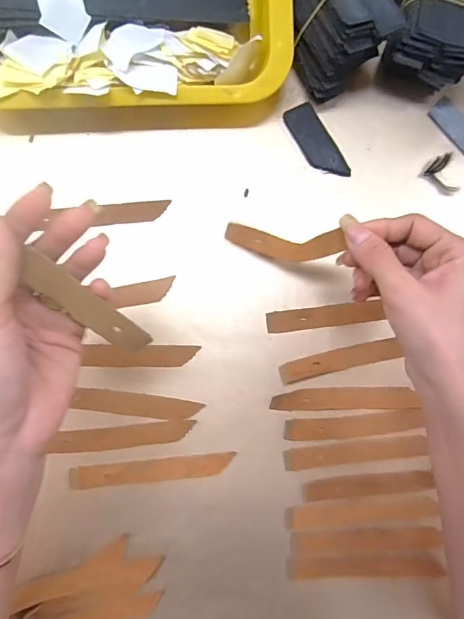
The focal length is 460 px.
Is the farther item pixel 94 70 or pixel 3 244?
pixel 94 70

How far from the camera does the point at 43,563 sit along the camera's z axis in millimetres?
336

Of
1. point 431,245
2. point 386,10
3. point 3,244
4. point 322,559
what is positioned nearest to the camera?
point 3,244

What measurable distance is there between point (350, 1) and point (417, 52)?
0.213 feet

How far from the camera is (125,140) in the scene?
0.363 m

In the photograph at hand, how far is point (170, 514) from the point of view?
1.156 ft

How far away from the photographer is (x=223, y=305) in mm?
364

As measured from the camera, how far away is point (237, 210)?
0.368m

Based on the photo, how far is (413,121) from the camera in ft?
1.242

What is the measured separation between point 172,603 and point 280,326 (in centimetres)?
22.7

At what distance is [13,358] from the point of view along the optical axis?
209 millimetres

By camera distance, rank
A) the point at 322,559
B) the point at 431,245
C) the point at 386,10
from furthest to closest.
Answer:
the point at 322,559, the point at 386,10, the point at 431,245

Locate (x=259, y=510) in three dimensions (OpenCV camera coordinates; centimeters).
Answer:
(2.2, 15.6, 35.5)

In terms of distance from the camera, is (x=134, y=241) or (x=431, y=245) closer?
(x=431, y=245)

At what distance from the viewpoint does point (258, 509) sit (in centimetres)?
35.5

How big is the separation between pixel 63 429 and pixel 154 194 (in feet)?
0.637

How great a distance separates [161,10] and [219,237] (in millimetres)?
170

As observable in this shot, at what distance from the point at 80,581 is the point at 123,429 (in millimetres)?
116

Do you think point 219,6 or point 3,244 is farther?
point 219,6

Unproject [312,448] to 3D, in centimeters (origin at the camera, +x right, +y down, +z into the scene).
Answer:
(6.3, 11.0, 36.1)

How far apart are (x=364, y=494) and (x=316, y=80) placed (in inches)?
12.62

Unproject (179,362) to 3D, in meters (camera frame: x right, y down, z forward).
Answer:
(-0.041, 0.041, 0.358)

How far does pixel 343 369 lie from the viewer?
359 millimetres
